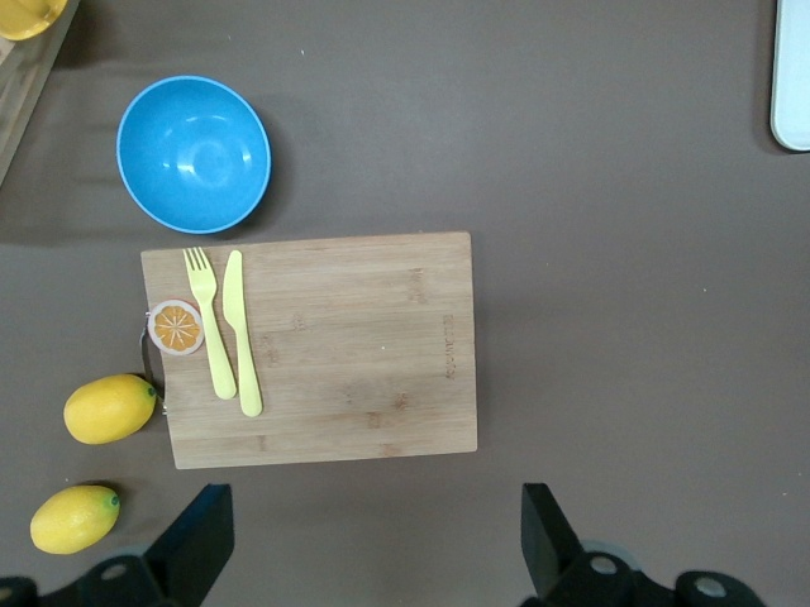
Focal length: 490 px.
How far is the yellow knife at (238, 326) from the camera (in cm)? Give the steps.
Physical span: about 16.7 cm
Edge pixels: (229, 259), (251, 417)
Span in pixels = sqrt((251 - 229)^2 + (417 - 259)^2) = 160 px
Distance = focal length * physical span / span in pixels = 490 * 16.7 / 160 = 51.1 cm
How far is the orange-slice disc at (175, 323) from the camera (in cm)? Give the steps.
Physical span: about 5.6 cm
Edge pixels: (175, 300), (175, 354)
Span in pixels = 354 - 300 = 54 px
Distance = focal length * physical span / span in pixels = 490 * 5.6 / 54 = 50.8 cm
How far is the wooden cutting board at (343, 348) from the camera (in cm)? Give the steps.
Physical span: about 32.3 cm
Edge pixels: (162, 359), (473, 341)
Span in pixels = sqrt((473 - 162)^2 + (359 - 341)^2) = 312 px
Distance = focal length * physical span / span in pixels = 490 * 32.3 / 312 = 50.7 cm
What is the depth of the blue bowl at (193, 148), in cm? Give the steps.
Physical span: about 13.3 cm
Edge pixels: (141, 206), (246, 102)
Span in pixels = sqrt((246 - 141)^2 + (206 - 102)^2) = 148 px
Distance = focal length * physical span / span in pixels = 490 * 13.3 / 148 = 44.0 cm
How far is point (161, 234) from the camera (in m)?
0.492
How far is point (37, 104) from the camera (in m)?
0.465
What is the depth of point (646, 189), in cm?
49.9
